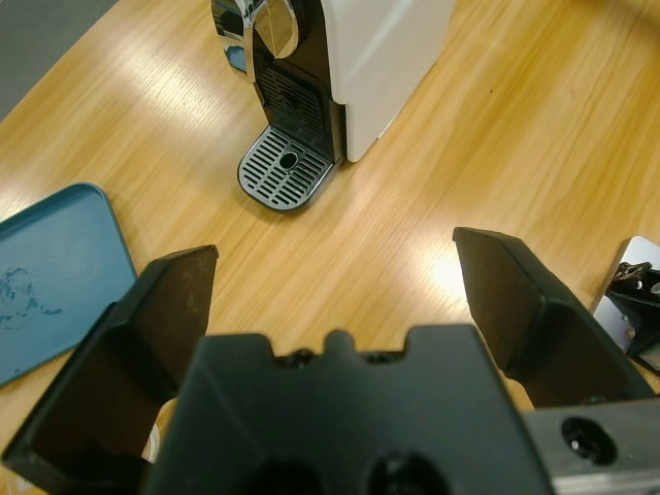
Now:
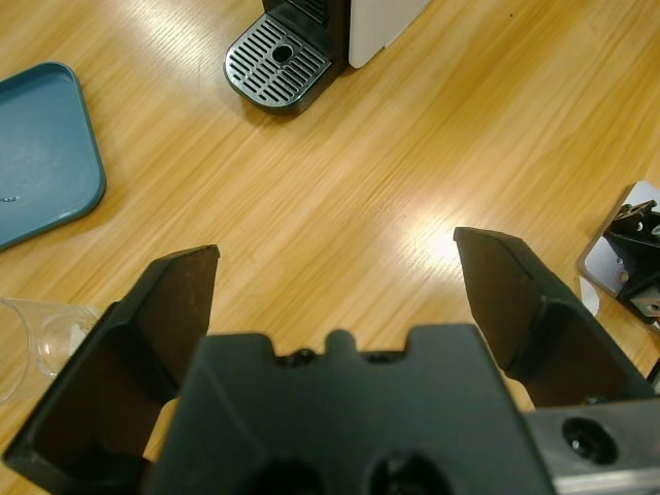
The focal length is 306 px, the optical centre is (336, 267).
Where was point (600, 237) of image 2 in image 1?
[603, 296]
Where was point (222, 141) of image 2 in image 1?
[241, 240]
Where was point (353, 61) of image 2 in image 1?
[351, 156]
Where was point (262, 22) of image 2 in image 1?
[267, 133]
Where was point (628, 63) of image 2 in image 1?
[610, 119]
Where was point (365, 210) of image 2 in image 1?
[377, 291]
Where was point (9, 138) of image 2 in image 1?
[47, 254]
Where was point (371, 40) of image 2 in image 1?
[366, 135]
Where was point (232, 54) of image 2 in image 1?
[244, 165]
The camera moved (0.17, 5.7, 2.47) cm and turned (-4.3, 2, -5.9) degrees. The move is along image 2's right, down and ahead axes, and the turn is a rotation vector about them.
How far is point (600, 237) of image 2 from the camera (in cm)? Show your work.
Match in image 1: (603, 296)
Lens distortion: small
Without the rotation = (603, 296) rotated by (4.3, -2, 5.9) degrees = (580, 298)
Shift in y = 298 - 237 = 61 px
Pixels from centre = 298 - 267 = 31 px
Depth = (focal length · move down - pixels from centre · move ahead) / shift = (306 · 5.7 - 31 · 2.47) / 61 = (1744.2 - 76.57) / 61 = 1667.63 / 61 = 27.3 cm
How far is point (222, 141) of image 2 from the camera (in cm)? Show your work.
Match in image 1: (241, 240)
Lens distortion: small
Without the rotation = (241, 240) rotated by (4.3, -2, 5.9) degrees = (233, 206)
Shift in y = 206 - 141 = 65 px
Pixels from centre = 206 - 267 = -61 px
Depth = (focal length · move down - pixels from centre · move ahead) / shift = (306 · 5.7 - (-61) · 2.47) / 65 = (1744.2 - (-150.67)) / 65 = 1894.87 / 65 = 29.2 cm
